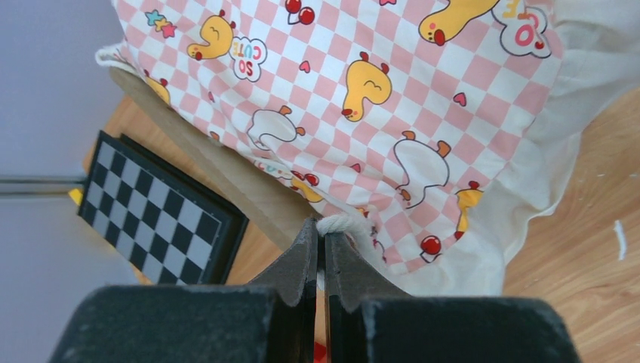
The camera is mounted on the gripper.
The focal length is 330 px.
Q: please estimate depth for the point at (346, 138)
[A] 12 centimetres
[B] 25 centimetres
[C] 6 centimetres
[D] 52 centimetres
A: B
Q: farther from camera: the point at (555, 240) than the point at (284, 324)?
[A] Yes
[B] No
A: A
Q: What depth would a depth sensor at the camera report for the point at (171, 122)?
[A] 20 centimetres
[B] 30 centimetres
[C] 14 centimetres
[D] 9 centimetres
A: B
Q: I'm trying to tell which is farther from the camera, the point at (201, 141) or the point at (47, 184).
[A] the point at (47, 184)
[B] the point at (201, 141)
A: A
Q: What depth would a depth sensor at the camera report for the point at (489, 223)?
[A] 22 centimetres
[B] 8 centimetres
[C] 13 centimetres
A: A
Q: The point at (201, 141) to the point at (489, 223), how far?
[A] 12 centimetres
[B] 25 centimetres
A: B
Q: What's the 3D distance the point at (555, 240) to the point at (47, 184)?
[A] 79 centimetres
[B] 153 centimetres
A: A
